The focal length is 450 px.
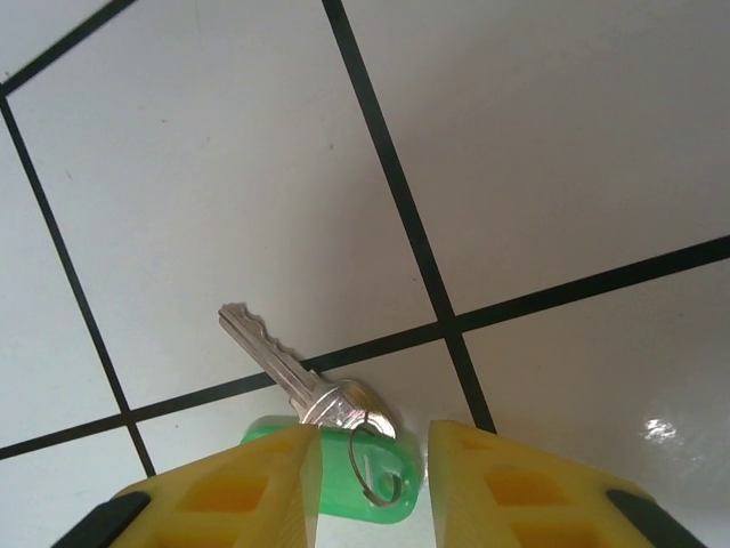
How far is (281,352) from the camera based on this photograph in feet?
0.366

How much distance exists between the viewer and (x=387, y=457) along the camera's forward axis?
10.5 cm

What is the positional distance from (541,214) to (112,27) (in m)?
0.113

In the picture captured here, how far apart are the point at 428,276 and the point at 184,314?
6.6cm

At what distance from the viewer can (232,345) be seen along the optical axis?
4.57 inches

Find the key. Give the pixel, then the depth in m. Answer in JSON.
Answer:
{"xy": [299, 375], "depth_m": 0.111}

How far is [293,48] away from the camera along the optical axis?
0.099 metres

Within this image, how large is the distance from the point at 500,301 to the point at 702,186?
0.041 meters

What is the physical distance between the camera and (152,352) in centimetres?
12.5

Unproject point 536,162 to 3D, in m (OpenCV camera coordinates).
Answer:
(0.033, -0.022, 0.087)

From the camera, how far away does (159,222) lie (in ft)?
0.385

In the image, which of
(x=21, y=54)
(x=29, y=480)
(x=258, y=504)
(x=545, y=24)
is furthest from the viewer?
(x=29, y=480)

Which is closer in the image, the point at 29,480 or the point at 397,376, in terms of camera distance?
the point at 397,376

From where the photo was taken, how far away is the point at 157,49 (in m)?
0.109

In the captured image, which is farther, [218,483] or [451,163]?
[451,163]

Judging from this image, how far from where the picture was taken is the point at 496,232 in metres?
0.091

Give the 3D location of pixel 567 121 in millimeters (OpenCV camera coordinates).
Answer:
(38, -29, 84)

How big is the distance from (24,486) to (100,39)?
147mm
